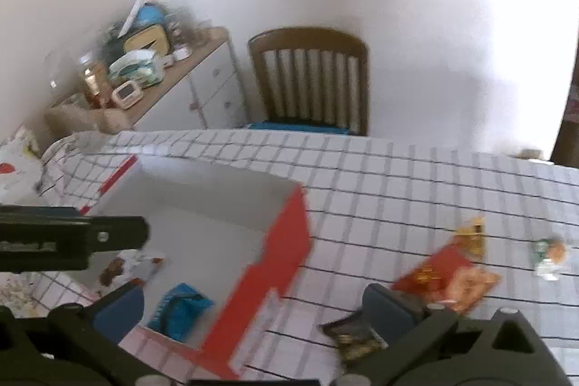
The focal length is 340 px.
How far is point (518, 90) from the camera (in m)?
0.84
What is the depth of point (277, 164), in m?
0.55
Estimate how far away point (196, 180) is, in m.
0.46
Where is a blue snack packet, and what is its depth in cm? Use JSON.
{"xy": [182, 305], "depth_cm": 35.8}
